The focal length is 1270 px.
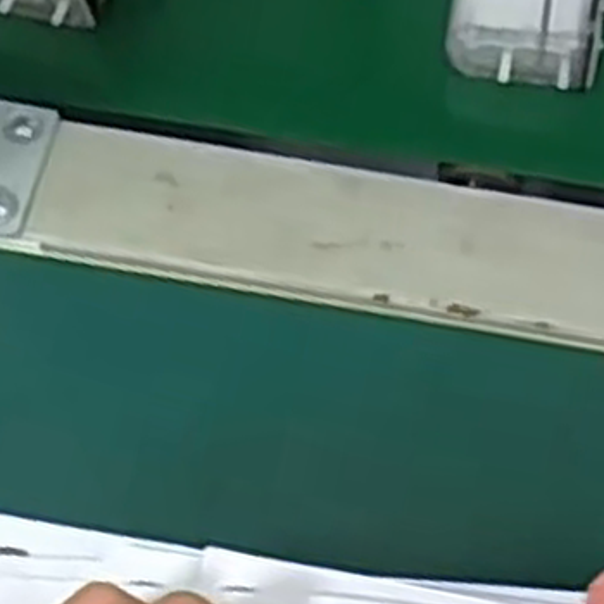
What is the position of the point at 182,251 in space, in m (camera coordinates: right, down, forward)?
(-0.031, -0.013, 0.341)

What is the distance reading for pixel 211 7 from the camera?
0.863m

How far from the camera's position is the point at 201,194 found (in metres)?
0.350

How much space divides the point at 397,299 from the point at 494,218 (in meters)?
0.036

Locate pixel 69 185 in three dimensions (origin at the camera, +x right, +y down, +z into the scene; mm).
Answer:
(-61, -31, 353)

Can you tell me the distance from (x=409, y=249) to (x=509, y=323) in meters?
0.034

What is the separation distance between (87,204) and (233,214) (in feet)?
0.128

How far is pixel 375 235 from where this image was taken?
340mm

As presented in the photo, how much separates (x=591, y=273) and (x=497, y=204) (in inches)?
1.29

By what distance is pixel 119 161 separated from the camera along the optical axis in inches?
13.95

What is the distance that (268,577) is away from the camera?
0.929 feet

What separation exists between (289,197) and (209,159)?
0.080ft

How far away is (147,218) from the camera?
0.347 meters

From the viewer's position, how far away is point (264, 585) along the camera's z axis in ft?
0.924

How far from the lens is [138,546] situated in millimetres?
297

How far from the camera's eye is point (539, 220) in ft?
1.113

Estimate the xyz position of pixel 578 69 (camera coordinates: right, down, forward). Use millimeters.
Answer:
(76, -63, 348)
